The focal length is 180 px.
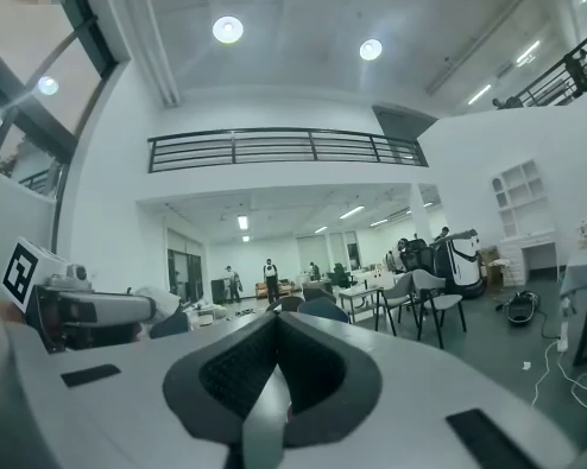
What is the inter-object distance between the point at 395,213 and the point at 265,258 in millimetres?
5679

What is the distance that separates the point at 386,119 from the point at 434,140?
2963 mm

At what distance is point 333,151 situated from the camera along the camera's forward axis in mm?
3740

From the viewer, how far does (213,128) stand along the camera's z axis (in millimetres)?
3255

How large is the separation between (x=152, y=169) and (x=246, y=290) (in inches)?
199.18

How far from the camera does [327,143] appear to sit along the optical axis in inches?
147.58

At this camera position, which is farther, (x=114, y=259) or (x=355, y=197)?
(x=355, y=197)

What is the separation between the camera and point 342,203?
5.14m

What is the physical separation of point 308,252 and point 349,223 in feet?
6.32

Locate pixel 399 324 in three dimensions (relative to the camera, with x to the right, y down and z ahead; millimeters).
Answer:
(1682, 1425, 2506)

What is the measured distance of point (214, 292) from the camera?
6.12 meters

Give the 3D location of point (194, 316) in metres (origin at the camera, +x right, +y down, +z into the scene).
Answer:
(-2.722, 2.352, 4.378)

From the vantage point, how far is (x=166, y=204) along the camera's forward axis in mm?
3302

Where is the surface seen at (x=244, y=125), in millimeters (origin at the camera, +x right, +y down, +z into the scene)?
(-1054, -2407, 3432)

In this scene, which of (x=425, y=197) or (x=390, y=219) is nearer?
(x=425, y=197)

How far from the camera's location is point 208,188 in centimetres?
273.4

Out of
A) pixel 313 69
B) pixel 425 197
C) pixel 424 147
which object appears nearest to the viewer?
pixel 313 69

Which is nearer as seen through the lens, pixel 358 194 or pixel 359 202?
pixel 358 194

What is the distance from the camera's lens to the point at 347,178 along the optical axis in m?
3.40

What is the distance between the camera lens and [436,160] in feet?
12.66

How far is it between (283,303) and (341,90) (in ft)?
17.40

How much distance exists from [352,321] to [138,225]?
4.19 m

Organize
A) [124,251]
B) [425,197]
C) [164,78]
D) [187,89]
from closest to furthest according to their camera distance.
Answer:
[124,251], [164,78], [187,89], [425,197]
